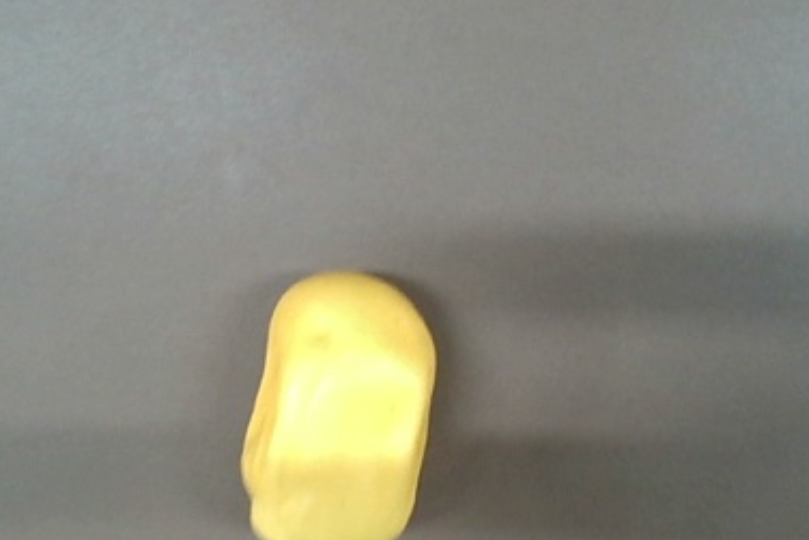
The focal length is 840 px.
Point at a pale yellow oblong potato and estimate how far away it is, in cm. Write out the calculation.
Position in the image: (338, 420)
Edge pixels: (254, 402), (425, 435)
Size in the image = √((425 − 254)² + (435 − 402)²) = 174 px
Physical size ≈ 5.5 cm
Distance = focal length × physical size / size in the image = 840 × 5.5 / 174 = 26.6 cm
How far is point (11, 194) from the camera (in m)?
0.292
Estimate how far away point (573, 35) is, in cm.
27.5
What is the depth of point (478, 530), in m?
0.304
